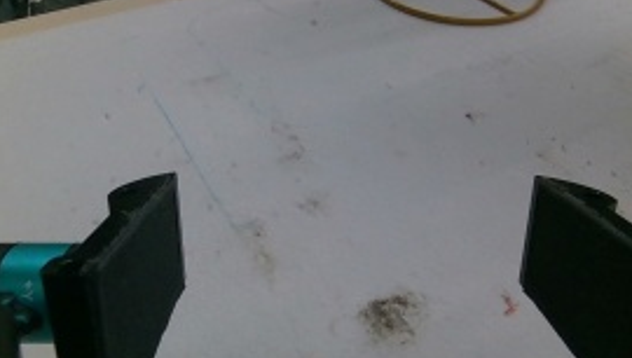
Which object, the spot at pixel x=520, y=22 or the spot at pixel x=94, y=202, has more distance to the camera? The spot at pixel x=520, y=22.
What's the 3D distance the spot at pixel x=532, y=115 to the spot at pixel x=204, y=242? 22 cm.
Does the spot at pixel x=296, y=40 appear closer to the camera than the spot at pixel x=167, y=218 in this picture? No.
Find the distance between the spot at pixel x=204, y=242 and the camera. 26 cm.
